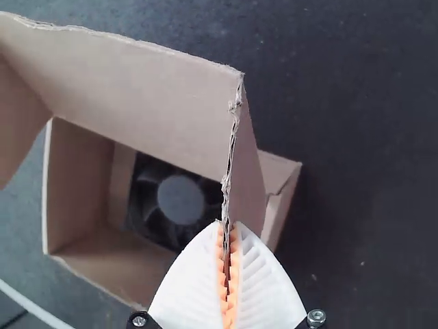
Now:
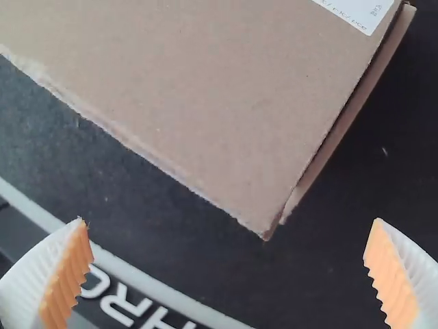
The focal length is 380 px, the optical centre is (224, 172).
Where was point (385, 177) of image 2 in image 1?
[315, 295]
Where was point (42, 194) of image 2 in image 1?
[54, 309]
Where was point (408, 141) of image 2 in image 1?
[331, 267]
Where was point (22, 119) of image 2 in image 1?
[27, 251]
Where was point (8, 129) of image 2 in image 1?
[16, 256]
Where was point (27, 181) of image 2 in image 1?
[40, 299]
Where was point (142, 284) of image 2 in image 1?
out of view
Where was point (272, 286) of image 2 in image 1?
out of view
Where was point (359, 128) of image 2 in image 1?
[288, 263]
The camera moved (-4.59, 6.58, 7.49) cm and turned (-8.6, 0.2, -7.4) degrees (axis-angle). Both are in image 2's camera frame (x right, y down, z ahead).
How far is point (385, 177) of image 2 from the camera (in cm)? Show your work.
Same point in image 1: (315, 295)
Lens distortion: too large to triangulate
Estimated depth: about 24.3 cm
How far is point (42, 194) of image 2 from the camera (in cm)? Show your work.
Same point in image 1: (54, 309)
Lens distortion: too large to triangulate
Estimated depth: about 39.0 cm
